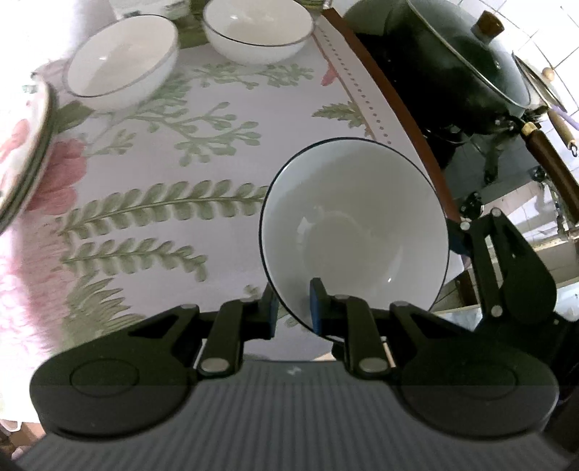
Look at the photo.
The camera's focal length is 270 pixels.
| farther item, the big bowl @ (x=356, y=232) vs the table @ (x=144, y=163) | table |
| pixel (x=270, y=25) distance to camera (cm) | 25 |
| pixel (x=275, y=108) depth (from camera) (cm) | 26 |
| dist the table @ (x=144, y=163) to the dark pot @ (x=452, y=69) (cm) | 35 |
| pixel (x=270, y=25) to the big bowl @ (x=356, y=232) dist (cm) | 26 |
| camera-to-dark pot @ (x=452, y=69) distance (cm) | 24 |
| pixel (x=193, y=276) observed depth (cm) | 20 |
